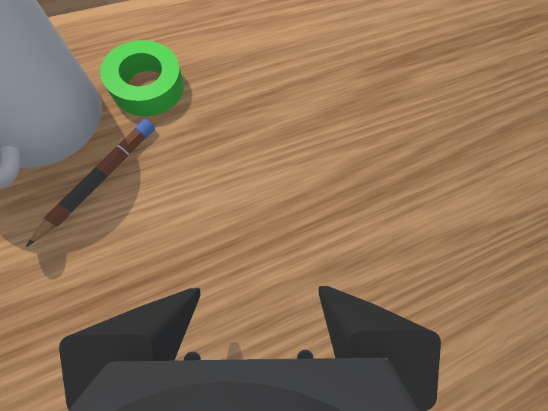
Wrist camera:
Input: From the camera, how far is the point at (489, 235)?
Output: 232 millimeters
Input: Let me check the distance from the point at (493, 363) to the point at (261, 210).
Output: 187 millimeters
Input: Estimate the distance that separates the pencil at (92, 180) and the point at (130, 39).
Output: 140 millimeters
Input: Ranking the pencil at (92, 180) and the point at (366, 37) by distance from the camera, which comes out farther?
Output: the point at (366, 37)
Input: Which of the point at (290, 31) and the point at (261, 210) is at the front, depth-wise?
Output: the point at (261, 210)
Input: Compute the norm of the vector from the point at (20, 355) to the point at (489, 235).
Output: 327 millimeters
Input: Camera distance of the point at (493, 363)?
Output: 202 millimeters
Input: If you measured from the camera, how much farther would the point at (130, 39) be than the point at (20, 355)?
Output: 84 millimeters
